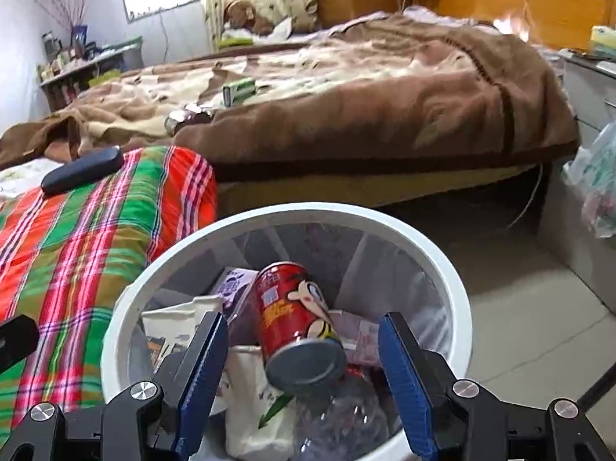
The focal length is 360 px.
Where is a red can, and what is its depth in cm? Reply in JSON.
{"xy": [303, 351], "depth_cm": 19.5}
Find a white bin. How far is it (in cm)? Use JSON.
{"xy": [370, 263], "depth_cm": 28.9}
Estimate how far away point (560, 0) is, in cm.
77.3
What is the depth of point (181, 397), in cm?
7.6
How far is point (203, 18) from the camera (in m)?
2.281
